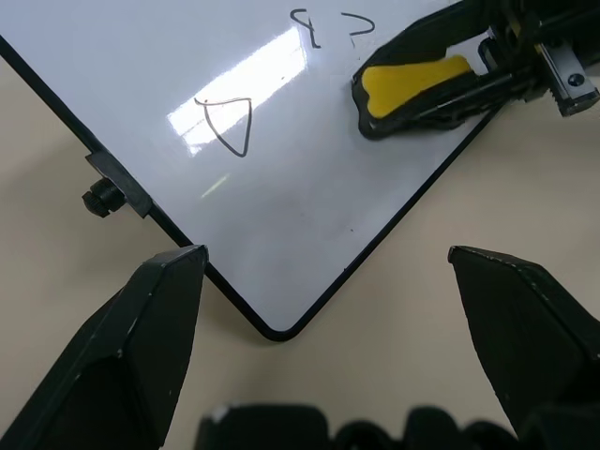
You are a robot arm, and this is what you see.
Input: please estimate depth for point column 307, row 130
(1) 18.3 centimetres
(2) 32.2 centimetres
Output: 1
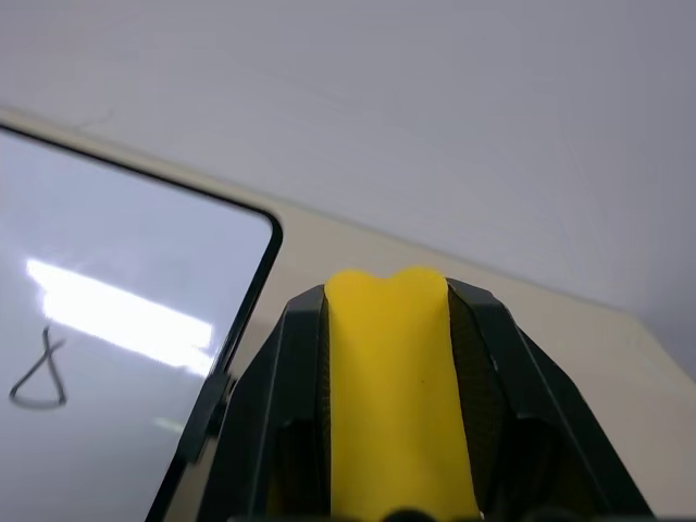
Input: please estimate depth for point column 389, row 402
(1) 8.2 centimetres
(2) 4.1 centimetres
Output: 1
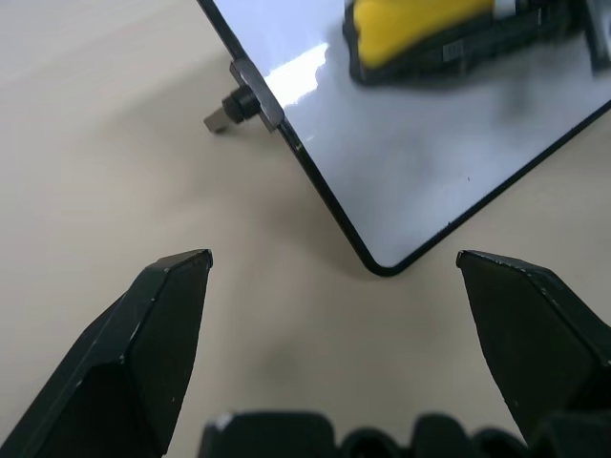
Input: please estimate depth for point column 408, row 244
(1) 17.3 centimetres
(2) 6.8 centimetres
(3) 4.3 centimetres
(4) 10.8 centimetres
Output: 1
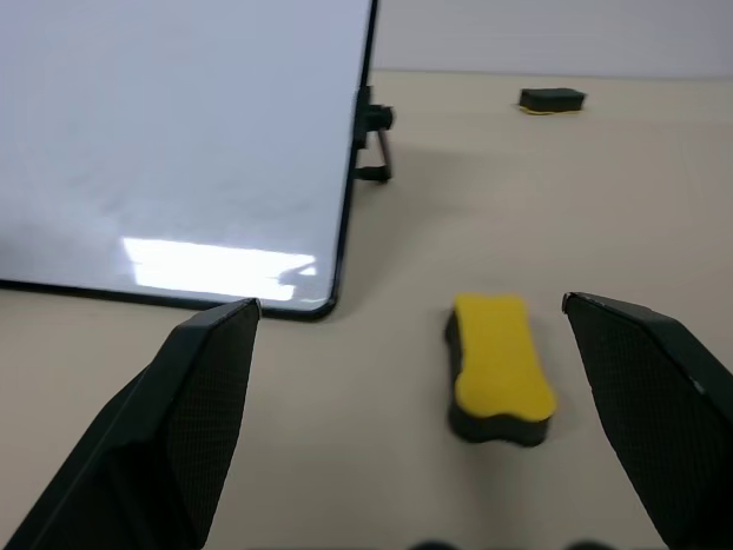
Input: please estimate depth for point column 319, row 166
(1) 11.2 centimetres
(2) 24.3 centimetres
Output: 2
